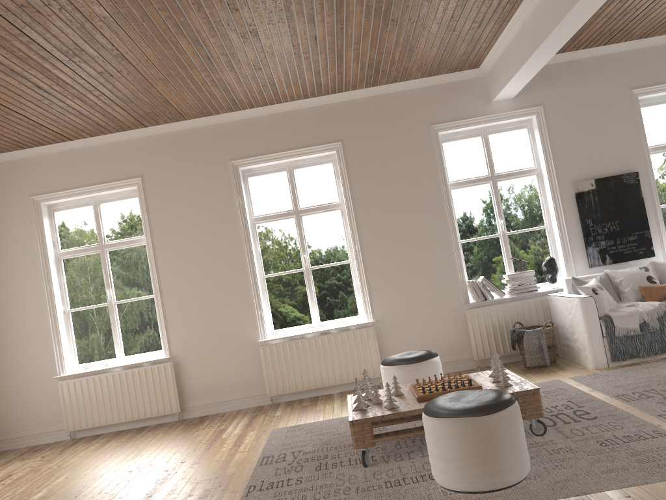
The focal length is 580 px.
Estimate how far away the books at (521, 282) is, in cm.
611.1
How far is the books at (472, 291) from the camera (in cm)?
612.1
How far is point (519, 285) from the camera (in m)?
6.102
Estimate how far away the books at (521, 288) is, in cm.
610.6
